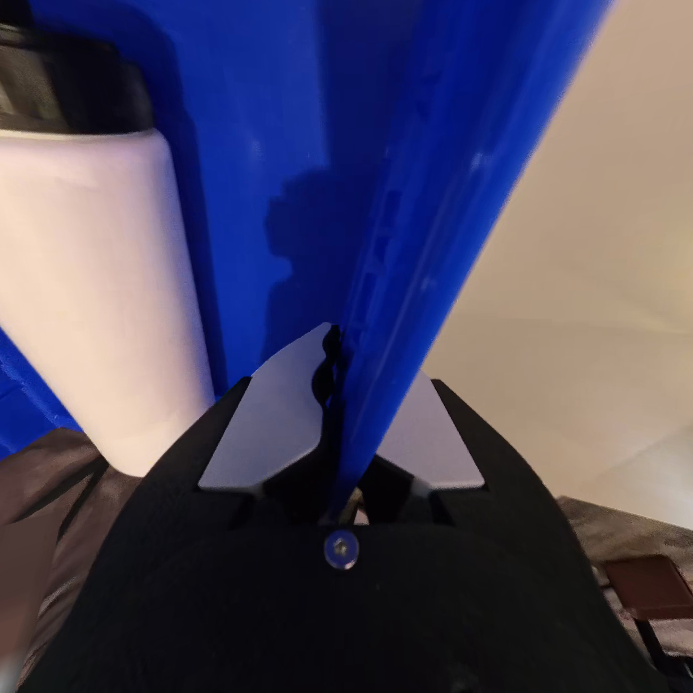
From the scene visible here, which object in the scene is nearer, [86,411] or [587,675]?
[587,675]

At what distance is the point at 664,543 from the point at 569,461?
8.482 feet

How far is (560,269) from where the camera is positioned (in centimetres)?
22.9

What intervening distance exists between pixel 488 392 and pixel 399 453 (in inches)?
11.57

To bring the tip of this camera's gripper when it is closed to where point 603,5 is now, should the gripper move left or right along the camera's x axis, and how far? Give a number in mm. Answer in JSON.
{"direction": "right", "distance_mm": 30}

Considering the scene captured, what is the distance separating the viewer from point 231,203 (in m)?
0.158

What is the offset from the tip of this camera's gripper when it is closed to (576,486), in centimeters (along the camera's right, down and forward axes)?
(33.6, 21.0, 27.8)

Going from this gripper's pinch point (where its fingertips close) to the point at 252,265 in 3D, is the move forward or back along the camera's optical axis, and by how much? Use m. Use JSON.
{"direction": "forward", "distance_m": 0.034}

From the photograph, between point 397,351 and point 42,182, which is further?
point 42,182

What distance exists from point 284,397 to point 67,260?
0.115m

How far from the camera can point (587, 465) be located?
0.382 m

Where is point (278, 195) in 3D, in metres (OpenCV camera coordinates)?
(-0.035, -0.078, 0.150)

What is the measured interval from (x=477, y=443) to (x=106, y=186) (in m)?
0.159

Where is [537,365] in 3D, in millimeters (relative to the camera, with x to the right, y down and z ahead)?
(192, 19, 292)

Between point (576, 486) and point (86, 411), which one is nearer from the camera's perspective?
point (86, 411)

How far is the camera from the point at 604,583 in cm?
235.1

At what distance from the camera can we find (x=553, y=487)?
42.6cm

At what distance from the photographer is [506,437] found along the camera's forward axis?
371 mm

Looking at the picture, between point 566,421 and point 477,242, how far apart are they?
1.276 ft

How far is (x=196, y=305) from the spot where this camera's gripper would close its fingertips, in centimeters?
10.8

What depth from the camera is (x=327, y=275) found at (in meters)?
0.171

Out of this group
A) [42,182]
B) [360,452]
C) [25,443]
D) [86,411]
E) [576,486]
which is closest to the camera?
[360,452]

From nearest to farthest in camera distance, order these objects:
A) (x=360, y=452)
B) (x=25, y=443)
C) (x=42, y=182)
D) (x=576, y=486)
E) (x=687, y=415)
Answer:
(x=360, y=452)
(x=42, y=182)
(x=25, y=443)
(x=687, y=415)
(x=576, y=486)

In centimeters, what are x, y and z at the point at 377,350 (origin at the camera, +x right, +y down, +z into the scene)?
(0.7, 0.1, 6.2)

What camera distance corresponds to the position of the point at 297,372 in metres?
0.100

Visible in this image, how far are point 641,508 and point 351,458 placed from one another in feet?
2.202

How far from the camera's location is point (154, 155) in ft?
0.411
